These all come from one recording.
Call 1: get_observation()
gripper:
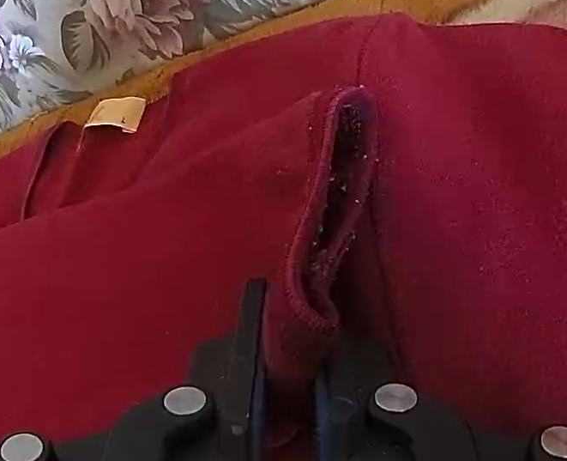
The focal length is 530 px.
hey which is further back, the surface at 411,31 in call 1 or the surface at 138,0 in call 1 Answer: surface at 138,0 in call 1
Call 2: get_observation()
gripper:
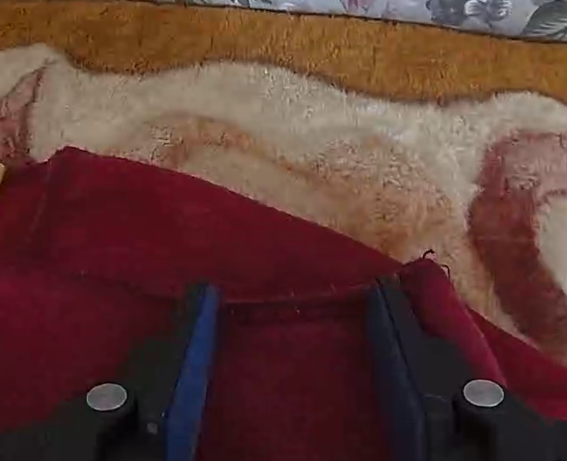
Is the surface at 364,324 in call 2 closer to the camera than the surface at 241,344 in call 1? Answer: no
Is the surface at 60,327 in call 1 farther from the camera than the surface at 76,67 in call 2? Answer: no
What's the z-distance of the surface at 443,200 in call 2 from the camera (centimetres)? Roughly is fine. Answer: 16
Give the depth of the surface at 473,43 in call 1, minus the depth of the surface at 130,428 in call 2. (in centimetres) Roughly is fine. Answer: 5
